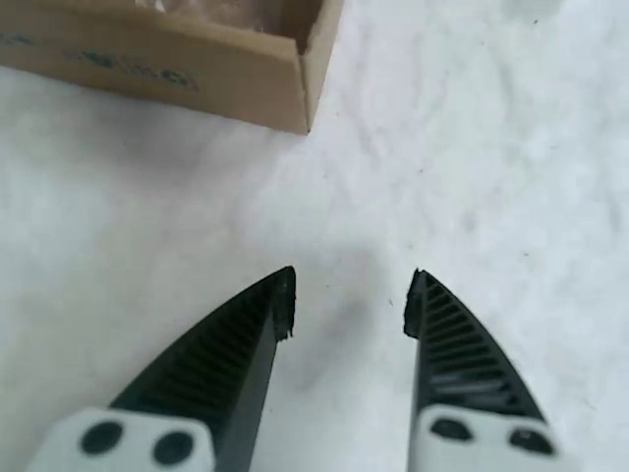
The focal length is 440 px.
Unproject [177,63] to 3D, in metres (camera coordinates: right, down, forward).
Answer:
(-0.040, -0.048, 0.122)

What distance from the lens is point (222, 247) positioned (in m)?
0.16

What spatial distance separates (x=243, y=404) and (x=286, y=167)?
0.301 ft

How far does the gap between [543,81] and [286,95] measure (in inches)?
3.87

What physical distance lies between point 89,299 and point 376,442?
11.1 centimetres

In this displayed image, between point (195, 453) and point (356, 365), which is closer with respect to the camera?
point (195, 453)

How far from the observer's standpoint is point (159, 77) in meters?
0.14

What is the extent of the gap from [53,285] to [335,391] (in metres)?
0.11

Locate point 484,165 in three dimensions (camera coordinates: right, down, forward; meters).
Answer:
(0.057, -0.025, 0.157)

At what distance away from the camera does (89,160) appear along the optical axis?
0.542 ft

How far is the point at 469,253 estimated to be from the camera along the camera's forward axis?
0.15 metres

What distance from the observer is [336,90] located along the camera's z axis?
0.536 feet

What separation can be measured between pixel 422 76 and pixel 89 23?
108mm

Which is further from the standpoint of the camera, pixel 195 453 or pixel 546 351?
pixel 546 351

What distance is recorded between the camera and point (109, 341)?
15.5 cm

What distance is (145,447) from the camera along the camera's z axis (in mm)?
72

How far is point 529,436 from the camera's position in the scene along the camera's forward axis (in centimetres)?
7.5

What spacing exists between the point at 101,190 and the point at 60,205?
1.6cm

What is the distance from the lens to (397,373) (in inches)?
5.85

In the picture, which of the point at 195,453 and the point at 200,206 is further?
the point at 200,206

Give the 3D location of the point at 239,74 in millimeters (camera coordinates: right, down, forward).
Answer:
(-22, -43, 119)
